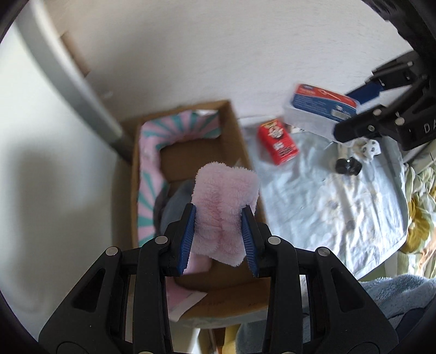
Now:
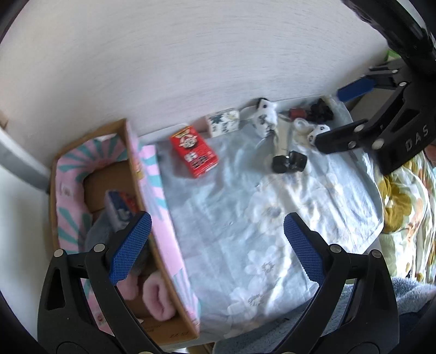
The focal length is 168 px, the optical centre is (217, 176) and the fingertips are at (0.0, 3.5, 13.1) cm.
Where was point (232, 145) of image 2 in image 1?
[306, 143]
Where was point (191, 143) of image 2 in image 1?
[278, 135]
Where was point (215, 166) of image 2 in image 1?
[293, 158]
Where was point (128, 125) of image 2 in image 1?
[233, 107]
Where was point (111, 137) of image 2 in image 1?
[211, 114]
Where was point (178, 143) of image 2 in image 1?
[267, 132]
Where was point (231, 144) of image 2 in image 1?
[305, 142]
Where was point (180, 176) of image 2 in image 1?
[265, 161]
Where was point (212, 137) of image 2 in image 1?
[291, 133]
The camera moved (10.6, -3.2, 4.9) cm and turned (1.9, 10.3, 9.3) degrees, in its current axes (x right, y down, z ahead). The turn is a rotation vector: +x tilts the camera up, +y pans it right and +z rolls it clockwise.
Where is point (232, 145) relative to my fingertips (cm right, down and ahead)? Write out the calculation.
Match in image 1: (306, 143)
Lens distortion: too large to triangulate
Depth by eye ≈ 36.4 cm
Right of the camera = (x − centre x) × depth / focal length = (232 − 217) × 36.4 / 168 = 3.2 cm
Down from the camera = (y − centre y) × depth / focal length = (145 − 176) × 36.4 / 168 = -6.7 cm
From the fingertips = (right, down, depth) − fingertips = (3.2, -6.7, 36.4) − (0.0, 3.5, 13.1) = (3.2, -10.2, 23.3) cm
Between the fingers? no
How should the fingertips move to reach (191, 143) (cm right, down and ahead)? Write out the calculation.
Match in image 1: (278, 135)
Lens distortion: too large to triangulate
Depth by eye ≈ 32.1 cm
Right of the camera ≈ -5.2 cm
Down from the camera ≈ -6.3 cm
From the fingertips = (right, down, depth) − fingertips = (-5.2, -6.3, 32.1) − (0.0, 3.5, 13.1) = (-5.2, -9.8, 19.0) cm
Between the fingers? no
